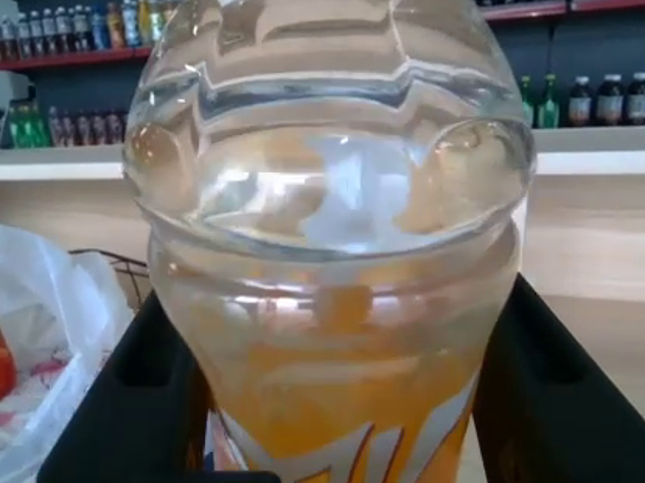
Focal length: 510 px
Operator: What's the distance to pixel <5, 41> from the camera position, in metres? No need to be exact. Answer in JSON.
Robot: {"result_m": 1.87}
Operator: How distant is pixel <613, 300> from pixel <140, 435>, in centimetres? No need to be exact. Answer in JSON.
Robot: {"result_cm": 57}
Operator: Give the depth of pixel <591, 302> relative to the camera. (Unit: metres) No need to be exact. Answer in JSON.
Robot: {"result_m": 0.54}
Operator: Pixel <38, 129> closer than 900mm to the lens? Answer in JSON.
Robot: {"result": false}
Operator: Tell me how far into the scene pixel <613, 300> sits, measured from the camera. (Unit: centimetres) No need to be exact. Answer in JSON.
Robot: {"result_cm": 54}
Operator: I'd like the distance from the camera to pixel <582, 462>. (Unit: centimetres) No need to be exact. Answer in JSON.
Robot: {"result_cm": 7}
